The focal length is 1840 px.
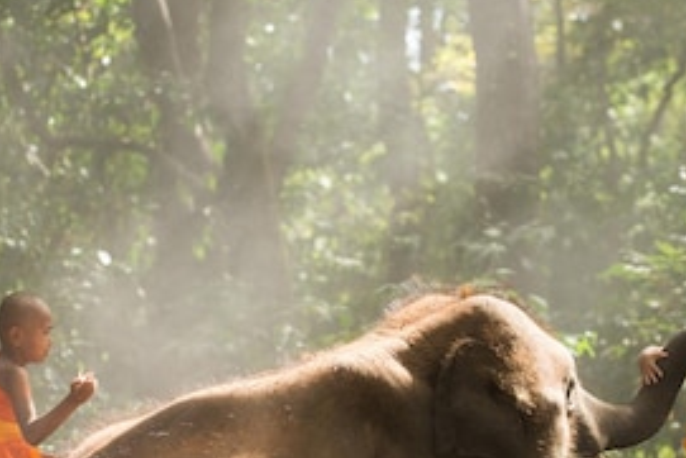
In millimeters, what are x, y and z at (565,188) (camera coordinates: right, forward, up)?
(2542, 21102, 461)

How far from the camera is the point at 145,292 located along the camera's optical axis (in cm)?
2251

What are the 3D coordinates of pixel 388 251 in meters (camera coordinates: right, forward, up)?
(0.52, 21.02, -0.26)

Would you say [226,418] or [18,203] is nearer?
[226,418]

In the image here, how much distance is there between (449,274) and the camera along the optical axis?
1939 centimetres

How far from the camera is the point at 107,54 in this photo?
2631 centimetres

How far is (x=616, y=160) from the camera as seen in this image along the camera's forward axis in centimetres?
2425

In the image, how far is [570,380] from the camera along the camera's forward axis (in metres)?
9.54

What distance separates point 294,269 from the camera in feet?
77.3

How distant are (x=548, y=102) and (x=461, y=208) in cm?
536

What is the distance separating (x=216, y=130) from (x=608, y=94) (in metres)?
7.98

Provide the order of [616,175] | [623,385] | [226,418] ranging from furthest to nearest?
[616,175] → [623,385] → [226,418]

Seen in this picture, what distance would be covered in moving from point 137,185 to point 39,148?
9.83 feet

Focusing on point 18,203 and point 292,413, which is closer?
point 292,413

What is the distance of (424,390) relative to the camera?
28.7ft

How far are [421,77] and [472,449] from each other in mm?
26003

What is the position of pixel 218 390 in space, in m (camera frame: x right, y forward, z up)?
(-0.58, 8.59, -0.76)

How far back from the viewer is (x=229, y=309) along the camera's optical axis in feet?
67.4

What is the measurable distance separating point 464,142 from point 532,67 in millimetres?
12539

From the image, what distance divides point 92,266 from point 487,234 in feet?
17.0

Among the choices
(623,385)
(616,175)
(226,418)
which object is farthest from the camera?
(616,175)

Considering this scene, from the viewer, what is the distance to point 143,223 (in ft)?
91.2
